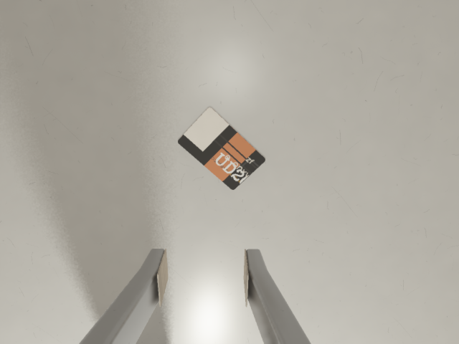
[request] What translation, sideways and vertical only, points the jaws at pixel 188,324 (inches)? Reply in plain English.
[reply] The horizontal and vertical correction to target pixel 188,324 is 1.7 inches to the left and 10.0 inches down.
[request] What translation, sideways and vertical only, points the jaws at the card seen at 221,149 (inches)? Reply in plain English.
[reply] The horizontal and vertical correction to target the card seen at 221,149 is 0.2 inches to the right and 0.5 inches up.
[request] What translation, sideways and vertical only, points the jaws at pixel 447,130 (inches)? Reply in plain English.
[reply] The horizontal and vertical correction to target pixel 447,130 is 9.8 inches to the right and 1.4 inches up.
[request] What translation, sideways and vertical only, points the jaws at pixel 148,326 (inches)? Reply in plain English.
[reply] The horizontal and vertical correction to target pixel 148,326 is 4.0 inches to the left and 10.2 inches down.
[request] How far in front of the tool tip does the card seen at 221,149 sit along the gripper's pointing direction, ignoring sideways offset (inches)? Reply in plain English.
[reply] Along the gripper's pointing direction, the card seen at 221,149 lies ahead of the fingertips by 7.3 inches.
